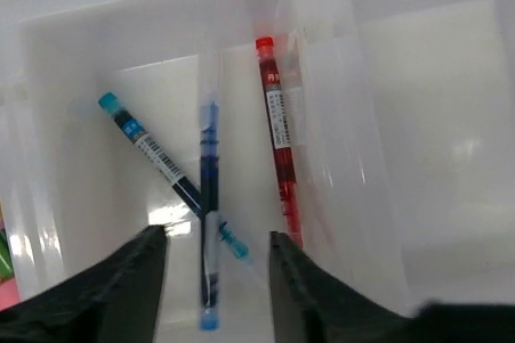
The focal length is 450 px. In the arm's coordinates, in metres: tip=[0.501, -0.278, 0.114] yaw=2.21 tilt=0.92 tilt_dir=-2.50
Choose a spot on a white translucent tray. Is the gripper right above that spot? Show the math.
White translucent tray: pixel (442, 38)
Where the gripper would land: (221, 228)
Error right in the image ≈ 0.116 m
Error up in the image ≈ 0.102 m
Image right, in the arm's axes = (cos(yaw), sin(yaw)) = (cos(2.21), sin(2.21)) = (-0.597, 0.803)
Image up, in the arm's axes = (-sin(yaw), cos(yaw)) = (-0.803, -0.597)
Move = error right · image right + error up · image up = 0.116 · (-0.597, 0.803) + 0.102 · (-0.803, -0.597) = (-0.151, 0.032) m
Goal = tip + move = (0.501, -0.278) + (-0.151, 0.032) = (0.350, -0.246) m
Distance to move = √((-0.151)² + 0.032²) = 0.154 m
Lined up (within 0.02 m)? 0.154 ≥ 0.02, so no
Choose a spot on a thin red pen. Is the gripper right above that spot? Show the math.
Thin red pen: pixel (264, 43)
Where the gripper would land: (221, 228)
Error right in the image ≈ 0.021 m
Error up in the image ≈ 0.094 m
Image right, in the arm's axes = (cos(yaw), sin(yaw)) = (cos(2.21), sin(2.21)) = (-0.597, 0.803)
Image up, in the arm's axes = (-sin(yaw), cos(yaw)) = (-0.803, -0.597)
Move = error right · image right + error up · image up = 0.021 · (-0.597, 0.803) + 0.094 · (-0.803, -0.597) = (-0.088, -0.039) m
Goal = tip + move = (0.501, -0.278) + (-0.088, -0.039) = (0.413, -0.317) m
Distance to move = √((-0.088)² + (-0.039)²) = 0.096 m
Lined up (within 0.02 m)? 0.096 ≥ 0.02, so no
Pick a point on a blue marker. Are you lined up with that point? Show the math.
Blue marker: pixel (110, 103)
Where the gripper would land: (221, 228)
Error right in the image ≈ -0.058 m
Error up in the image ≈ 0.064 m
Image right, in the arm's axes = (cos(yaw), sin(yaw)) = (cos(2.21), sin(2.21)) = (-0.597, 0.803)
Image up, in the arm's axes = (-sin(yaw), cos(yaw)) = (-0.803, -0.597)
Move = error right · image right + error up · image up = -0.058 · (-0.597, 0.803) + 0.064 · (-0.803, -0.597) = (-0.017, -0.085) m
Goal = tip + move = (0.501, -0.278) + (-0.017, -0.085) = (0.484, -0.363) m
Distance to move = √((-0.017)² + (-0.085)²) = 0.087 m
Lined up (within 0.02 m)? 0.087 ≥ 0.02, so no
